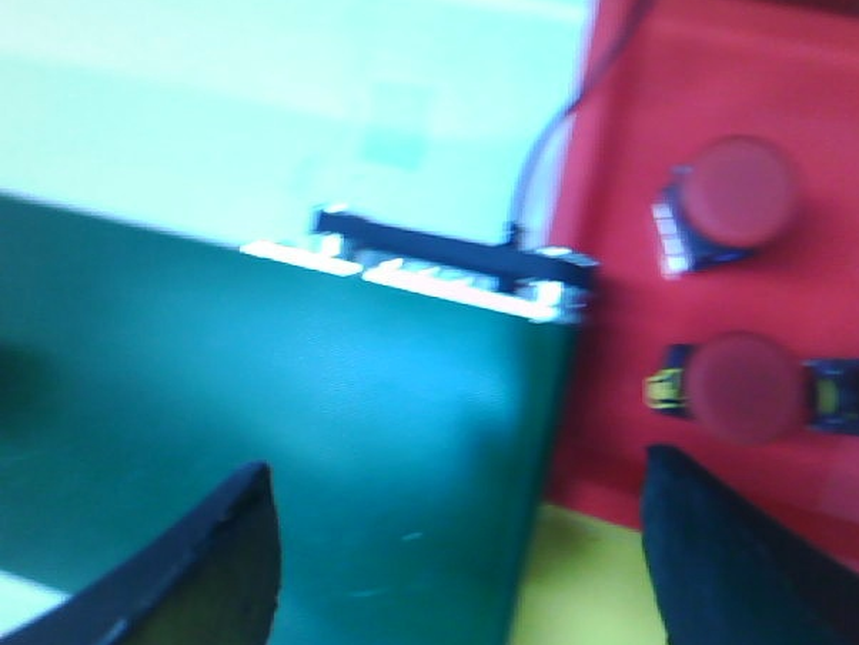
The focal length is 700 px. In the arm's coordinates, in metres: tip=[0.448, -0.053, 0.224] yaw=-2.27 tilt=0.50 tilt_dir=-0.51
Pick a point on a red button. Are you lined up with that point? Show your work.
Red button: at (744, 380)
Where the gripper would land: (506, 456)
Error right in the image ≈ 0.080 m
Error up in the image ≈ 0.025 m
Image right, in the arm's axes = (cos(yaw), sin(yaw)) = (cos(-2.27), sin(-2.27)) = (-0.644, -0.765)
Image up, in the arm's axes = (-sin(yaw), cos(yaw)) = (0.765, -0.644)
Move = error right * image right + error up * image up = 0.080 * (-0.644, -0.765) + 0.025 * (0.765, -0.644) = (-0.032, -0.077) m
New position = tip + move = (0.448, -0.053) + (-0.032, -0.077) = (0.416, -0.130) m
Length of the move = sqrt((-0.032)^2 + (-0.077)^2) = 0.083 m
Lined up (within 0.02 m)? 0.083 >= 0.02, so no
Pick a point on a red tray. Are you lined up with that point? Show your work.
Red tray: at (814, 80)
Where the gripper would land: (506, 456)
Error right in the image ≈ 0.136 m
Error up in the image ≈ 0.156 m
Image right, in the arm's axes = (cos(yaw), sin(yaw)) = (cos(-2.27), sin(-2.27)) = (-0.644, -0.765)
Image up, in the arm's axes = (-sin(yaw), cos(yaw)) = (0.765, -0.644)
Move = error right * image right + error up * image up = 0.136 * (-0.644, -0.765) + 0.156 * (0.765, -0.644) = (0.032, -0.205) m
New position = tip + move = (0.448, -0.053) + (0.032, -0.205) = (0.480, -0.258) m
Length of the move = sqrt(0.032^2 + (-0.205)^2) = 0.207 m
Lined up (within 0.02 m)? 0.207 >= 0.02, so no
